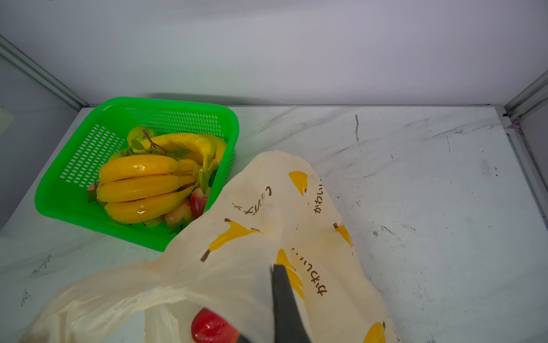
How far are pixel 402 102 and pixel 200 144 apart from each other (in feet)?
1.533

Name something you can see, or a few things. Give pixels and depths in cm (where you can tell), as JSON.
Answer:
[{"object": "green pear", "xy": [137, 135], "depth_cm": 43.4}, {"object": "green basket", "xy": [74, 208]}, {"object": "red apple", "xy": [212, 328]}]

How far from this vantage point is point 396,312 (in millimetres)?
290

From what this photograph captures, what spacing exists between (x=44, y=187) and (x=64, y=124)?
0.347 metres

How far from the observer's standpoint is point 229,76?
18.13 inches

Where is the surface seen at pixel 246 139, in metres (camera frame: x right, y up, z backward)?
(-0.057, 0.061, -0.465)

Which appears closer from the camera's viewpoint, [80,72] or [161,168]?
[161,168]

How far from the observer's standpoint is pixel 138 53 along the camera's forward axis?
0.446 metres

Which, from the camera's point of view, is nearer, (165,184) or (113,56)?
(165,184)

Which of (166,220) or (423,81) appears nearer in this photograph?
(166,220)

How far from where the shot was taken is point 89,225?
322mm

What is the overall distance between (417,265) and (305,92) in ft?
1.270

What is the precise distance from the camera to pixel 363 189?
37.5 cm

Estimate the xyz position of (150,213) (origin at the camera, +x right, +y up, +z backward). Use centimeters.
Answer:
(-19.7, -7.2, -31.4)

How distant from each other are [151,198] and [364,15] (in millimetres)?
455

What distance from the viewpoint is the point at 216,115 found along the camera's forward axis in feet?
1.312

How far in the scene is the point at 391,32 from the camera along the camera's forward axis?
33.4 centimetres

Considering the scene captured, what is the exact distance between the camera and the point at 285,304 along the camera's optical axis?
6.7 cm
